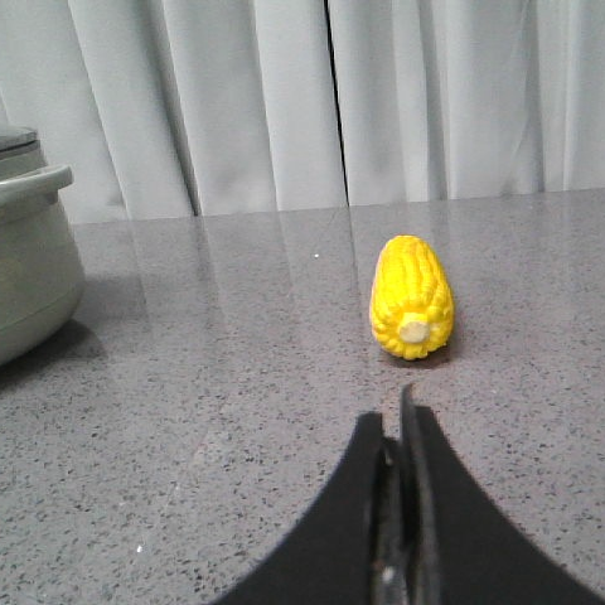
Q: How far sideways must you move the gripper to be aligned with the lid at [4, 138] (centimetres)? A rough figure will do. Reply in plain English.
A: Taken left-right from the claw, the lid at [4, 138] is located 25 cm left.
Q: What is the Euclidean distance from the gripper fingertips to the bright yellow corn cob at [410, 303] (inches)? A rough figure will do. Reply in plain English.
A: Straight-line range from the fingertips to the bright yellow corn cob at [410, 303]: 10 in.
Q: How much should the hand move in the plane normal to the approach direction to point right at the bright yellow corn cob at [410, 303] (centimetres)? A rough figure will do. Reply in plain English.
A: Aligning the claw with the bright yellow corn cob at [410, 303] in the tool frame takes 1 cm right and 6 cm down.
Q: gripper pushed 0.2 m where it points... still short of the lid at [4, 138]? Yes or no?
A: Yes
